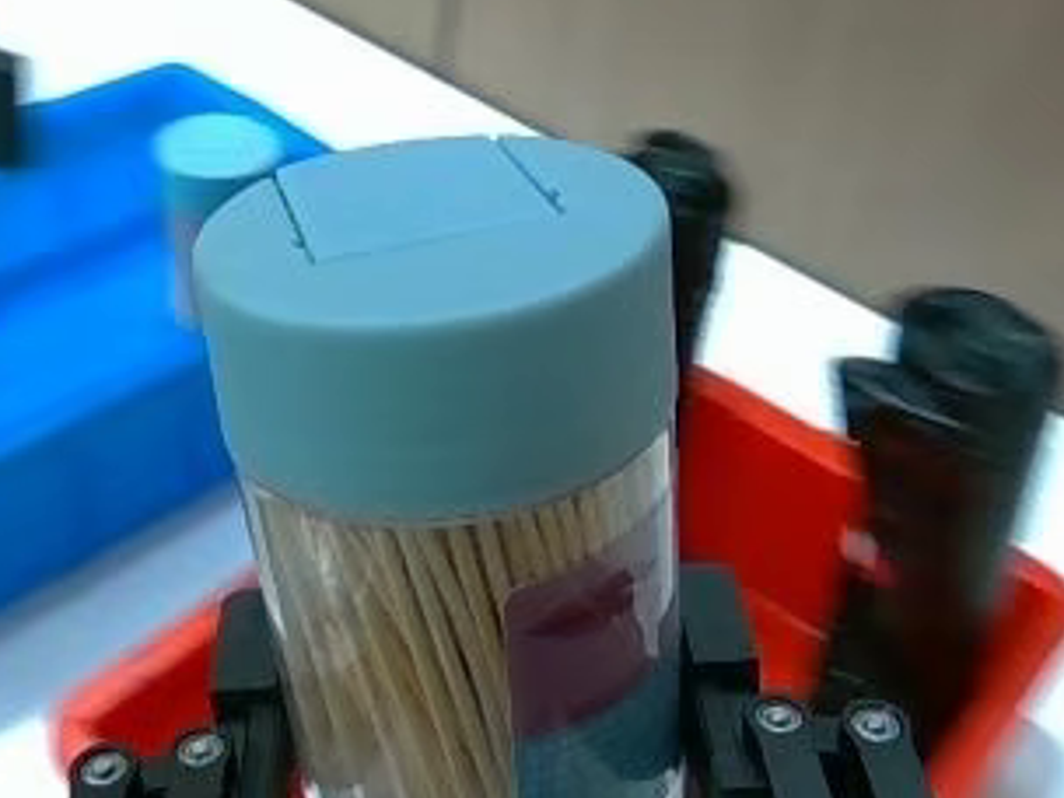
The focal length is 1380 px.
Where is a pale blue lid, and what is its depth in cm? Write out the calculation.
Pixel: (435, 320)
Edge pixels: (209, 344), (670, 315)
Size in the image = √((670 − 209)² + (344 − 315)²) = 462 px
True size ≈ 4.2 cm
Depth = focal length × true size / size in the image = 1380 × 4.2 / 462 = 12.5 cm
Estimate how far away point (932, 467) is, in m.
0.341
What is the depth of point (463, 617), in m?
0.124
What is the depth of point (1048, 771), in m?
0.431
